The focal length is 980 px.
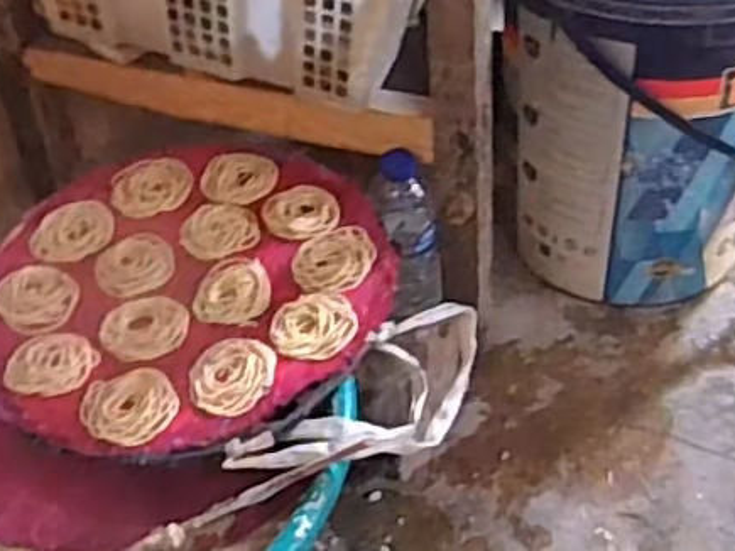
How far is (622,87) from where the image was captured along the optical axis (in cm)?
86.3

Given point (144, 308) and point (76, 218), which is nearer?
point (144, 308)

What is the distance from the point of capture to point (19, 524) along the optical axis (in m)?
0.780

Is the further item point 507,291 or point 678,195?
point 507,291

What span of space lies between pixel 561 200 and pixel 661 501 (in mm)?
317

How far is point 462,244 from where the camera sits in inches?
36.62

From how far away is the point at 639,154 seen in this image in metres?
0.913

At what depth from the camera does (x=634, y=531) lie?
850 millimetres

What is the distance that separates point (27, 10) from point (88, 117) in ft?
0.704

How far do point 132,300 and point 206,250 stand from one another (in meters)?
0.080

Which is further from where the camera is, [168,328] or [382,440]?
[168,328]

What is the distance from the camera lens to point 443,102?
850mm

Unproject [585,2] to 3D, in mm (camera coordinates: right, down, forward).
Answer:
(189, -237, 842)

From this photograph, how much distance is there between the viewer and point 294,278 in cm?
84.6

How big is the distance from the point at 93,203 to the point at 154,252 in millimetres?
102

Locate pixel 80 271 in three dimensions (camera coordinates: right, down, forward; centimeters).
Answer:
(-25.3, -0.4, 87.6)

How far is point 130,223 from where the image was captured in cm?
92.4

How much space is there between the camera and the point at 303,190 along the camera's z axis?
930 millimetres

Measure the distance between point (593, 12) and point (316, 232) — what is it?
308mm

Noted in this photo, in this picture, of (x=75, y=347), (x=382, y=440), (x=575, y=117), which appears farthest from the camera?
(x=575, y=117)

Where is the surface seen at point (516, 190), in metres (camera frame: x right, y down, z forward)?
(0.163, -0.094, 1.069)

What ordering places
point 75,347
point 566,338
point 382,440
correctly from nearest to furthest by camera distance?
1. point 382,440
2. point 75,347
3. point 566,338

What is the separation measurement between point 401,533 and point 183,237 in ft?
1.084
